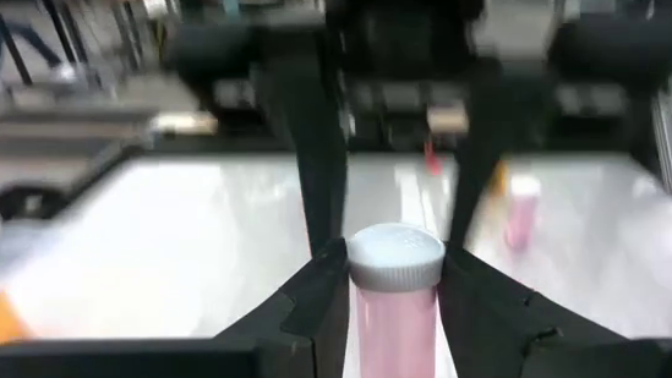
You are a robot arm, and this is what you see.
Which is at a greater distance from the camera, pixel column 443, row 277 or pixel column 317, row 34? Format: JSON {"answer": "pixel column 317, row 34"}
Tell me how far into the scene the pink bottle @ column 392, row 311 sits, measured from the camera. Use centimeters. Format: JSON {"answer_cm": 10.0}
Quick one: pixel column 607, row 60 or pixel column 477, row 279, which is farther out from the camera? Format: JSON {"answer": "pixel column 607, row 60"}
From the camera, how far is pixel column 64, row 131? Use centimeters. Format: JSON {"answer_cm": 299.2}
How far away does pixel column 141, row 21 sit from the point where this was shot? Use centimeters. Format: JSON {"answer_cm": 405.4}
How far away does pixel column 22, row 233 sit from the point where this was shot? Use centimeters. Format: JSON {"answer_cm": 36.4}
